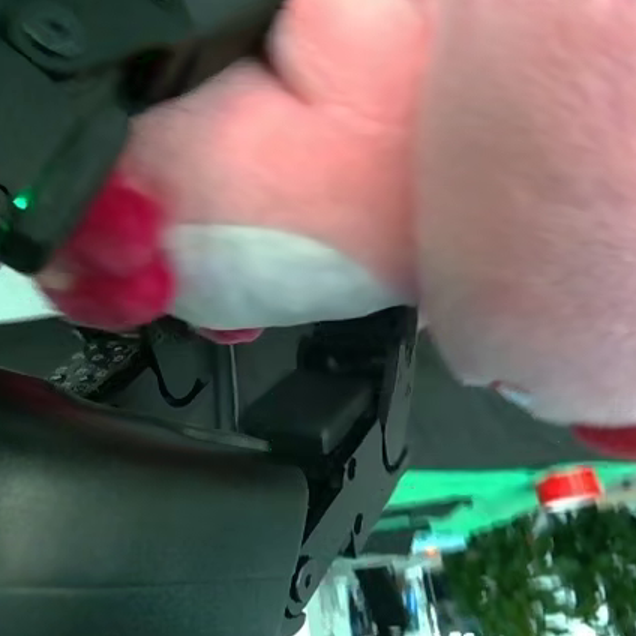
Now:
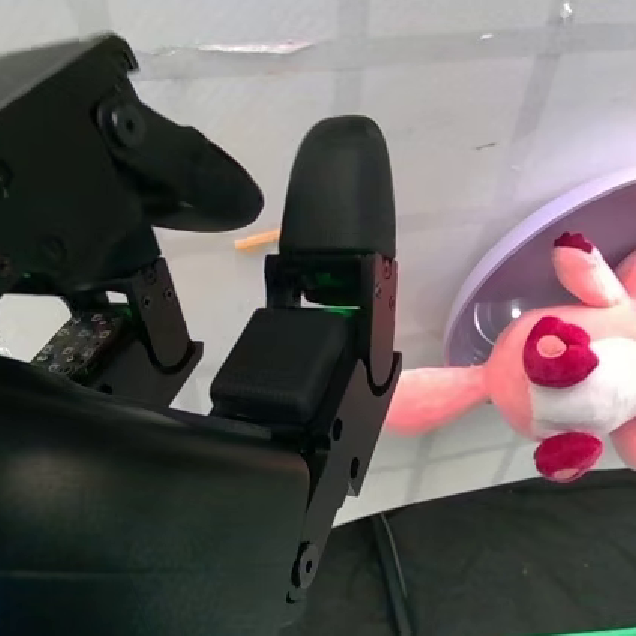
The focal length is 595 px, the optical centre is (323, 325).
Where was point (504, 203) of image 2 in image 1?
out of view
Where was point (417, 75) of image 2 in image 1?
out of view
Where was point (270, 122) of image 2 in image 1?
out of view
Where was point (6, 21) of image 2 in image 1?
out of view
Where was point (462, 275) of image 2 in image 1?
out of view
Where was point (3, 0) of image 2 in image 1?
out of view
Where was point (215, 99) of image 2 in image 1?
out of view
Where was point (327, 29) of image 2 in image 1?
out of view
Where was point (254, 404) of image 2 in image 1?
on the gripper
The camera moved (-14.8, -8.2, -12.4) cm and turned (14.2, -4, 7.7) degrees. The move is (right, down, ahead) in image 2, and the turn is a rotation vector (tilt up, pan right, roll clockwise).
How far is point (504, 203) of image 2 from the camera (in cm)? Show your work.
In image 1: out of view, so can't triangulate
Depth: about 30.9 cm
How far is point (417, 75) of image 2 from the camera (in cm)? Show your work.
In image 1: out of view, so can't triangulate
Depth: about 24.2 cm
